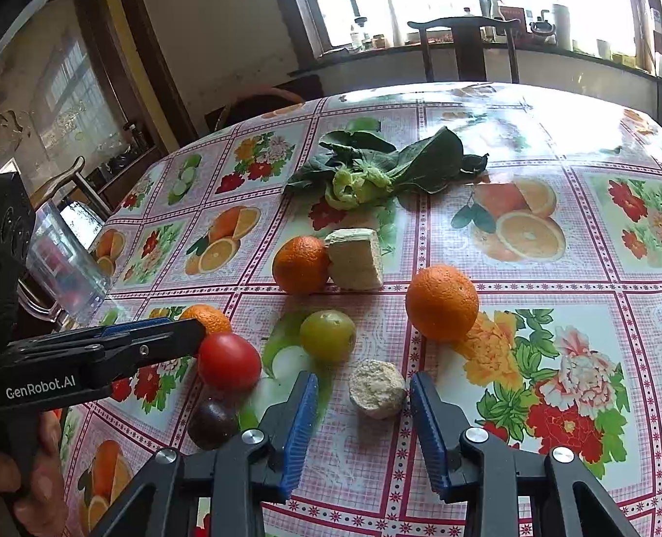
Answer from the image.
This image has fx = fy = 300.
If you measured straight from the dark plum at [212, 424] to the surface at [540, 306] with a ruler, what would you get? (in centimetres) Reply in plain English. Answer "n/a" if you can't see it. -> ~17.2 cm
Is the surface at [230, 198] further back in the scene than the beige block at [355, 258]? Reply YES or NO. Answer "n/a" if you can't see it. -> YES.
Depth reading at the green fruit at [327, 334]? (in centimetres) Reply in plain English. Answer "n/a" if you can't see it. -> Close to 13.2 cm.
